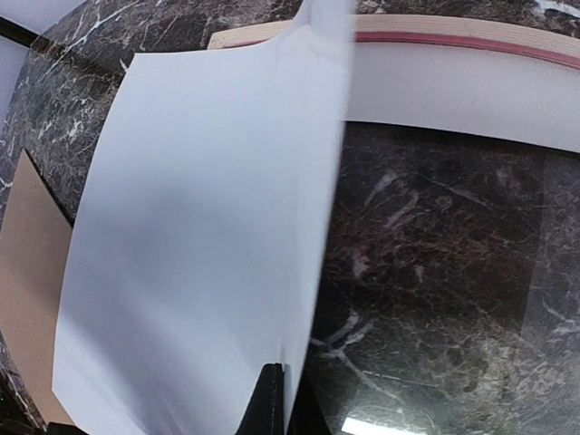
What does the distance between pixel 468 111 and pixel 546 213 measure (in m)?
0.065

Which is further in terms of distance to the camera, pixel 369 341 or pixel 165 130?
pixel 165 130

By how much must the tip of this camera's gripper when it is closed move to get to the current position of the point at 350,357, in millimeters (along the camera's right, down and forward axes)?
(35, 21, 56)

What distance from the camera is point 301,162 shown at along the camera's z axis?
0.168 metres

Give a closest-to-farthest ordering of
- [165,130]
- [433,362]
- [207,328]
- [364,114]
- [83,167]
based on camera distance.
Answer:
[433,362] < [364,114] < [207,328] < [165,130] < [83,167]

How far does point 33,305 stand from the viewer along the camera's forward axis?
29.2 cm

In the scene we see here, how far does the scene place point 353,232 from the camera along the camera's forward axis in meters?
0.156

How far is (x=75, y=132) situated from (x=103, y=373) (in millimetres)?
249

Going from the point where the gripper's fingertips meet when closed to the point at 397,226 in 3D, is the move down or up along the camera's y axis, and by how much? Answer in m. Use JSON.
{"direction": "up", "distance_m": 0.048}

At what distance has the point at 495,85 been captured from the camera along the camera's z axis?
125 mm

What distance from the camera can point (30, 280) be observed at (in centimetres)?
29.9

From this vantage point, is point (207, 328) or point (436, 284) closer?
point (436, 284)

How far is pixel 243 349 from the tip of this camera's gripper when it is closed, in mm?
81

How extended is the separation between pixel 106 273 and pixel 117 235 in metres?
0.034

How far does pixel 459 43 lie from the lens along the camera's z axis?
12.8cm

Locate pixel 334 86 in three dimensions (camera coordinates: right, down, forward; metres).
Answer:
(0.029, -0.072, 0.159)

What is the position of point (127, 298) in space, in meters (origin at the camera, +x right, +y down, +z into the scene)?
(-0.117, 0.061, 0.210)

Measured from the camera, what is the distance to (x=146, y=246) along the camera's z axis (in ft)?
0.677

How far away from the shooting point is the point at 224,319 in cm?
17.3

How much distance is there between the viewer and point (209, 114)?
0.632 feet

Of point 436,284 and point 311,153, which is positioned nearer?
point 436,284

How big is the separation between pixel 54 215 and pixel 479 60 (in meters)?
0.390

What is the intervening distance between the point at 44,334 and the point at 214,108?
32.7cm

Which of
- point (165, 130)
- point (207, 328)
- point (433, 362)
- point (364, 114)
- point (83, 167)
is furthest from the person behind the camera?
point (83, 167)

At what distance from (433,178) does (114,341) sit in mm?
253

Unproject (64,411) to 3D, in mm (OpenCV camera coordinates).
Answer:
(-257, 229, 255)

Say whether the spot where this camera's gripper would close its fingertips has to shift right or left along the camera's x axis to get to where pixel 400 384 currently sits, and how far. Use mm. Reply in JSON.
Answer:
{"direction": "right", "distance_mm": 61}
